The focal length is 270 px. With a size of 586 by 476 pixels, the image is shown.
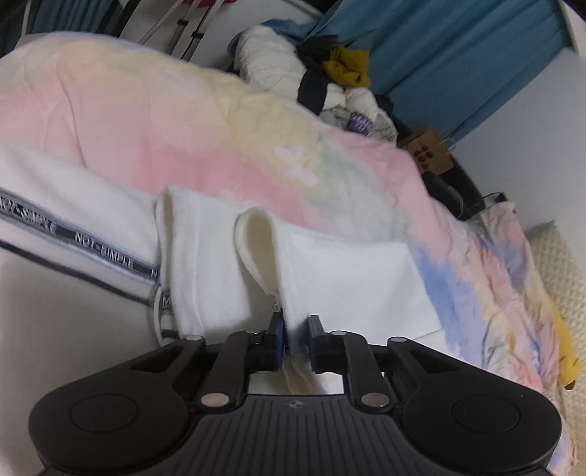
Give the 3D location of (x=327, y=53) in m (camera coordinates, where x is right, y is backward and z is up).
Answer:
(0.128, -0.984, 0.903)

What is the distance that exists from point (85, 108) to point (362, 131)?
40.96 inches

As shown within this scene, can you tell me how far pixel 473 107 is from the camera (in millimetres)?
1532

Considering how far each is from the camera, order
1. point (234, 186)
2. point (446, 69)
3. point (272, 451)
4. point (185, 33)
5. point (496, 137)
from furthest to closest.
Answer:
1. point (496, 137)
2. point (446, 69)
3. point (185, 33)
4. point (234, 186)
5. point (272, 451)

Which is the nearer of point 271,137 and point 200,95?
point 200,95

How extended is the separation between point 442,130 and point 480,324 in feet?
5.62

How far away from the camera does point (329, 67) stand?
94.6 centimetres

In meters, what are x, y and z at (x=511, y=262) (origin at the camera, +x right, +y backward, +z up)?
(0.956, -0.964, -0.033)

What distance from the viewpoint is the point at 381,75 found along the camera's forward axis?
1.35 m

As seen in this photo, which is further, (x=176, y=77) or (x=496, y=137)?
(x=496, y=137)

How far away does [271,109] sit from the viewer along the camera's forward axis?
0.43 meters

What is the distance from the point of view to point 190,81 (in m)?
0.33

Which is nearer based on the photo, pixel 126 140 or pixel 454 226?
pixel 126 140

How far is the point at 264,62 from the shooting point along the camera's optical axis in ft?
2.64

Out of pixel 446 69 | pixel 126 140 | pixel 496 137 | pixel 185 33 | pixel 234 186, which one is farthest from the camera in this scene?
pixel 496 137

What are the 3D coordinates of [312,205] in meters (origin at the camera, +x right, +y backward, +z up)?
(0.018, -0.369, 0.067)

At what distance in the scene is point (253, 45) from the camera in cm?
81.0

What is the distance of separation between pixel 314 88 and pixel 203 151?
0.83 m

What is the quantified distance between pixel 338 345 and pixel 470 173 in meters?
2.17

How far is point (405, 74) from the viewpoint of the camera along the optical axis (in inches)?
52.83

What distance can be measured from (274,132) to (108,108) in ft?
0.84

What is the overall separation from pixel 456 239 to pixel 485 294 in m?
0.19

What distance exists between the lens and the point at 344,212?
40.7 centimetres
